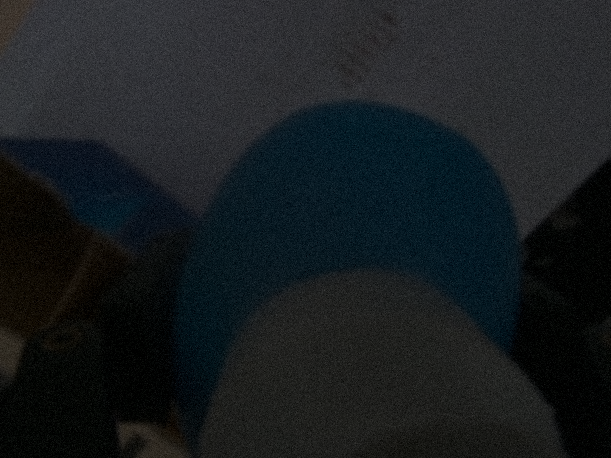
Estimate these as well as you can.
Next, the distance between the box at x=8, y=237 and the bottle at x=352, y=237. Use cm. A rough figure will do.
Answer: 37 cm
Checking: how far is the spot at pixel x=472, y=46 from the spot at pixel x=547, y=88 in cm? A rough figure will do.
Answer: 8 cm
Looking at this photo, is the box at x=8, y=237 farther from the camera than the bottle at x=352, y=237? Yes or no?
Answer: yes
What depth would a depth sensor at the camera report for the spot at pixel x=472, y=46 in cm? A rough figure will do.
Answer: 39 cm
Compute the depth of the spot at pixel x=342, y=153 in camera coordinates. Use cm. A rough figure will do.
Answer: 7 cm
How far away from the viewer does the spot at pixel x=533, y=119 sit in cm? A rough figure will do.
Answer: 40 cm
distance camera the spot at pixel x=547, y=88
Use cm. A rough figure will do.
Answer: 40 cm
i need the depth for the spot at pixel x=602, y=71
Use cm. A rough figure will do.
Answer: 40 cm
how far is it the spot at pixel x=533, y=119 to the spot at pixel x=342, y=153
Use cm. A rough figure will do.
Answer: 40 cm
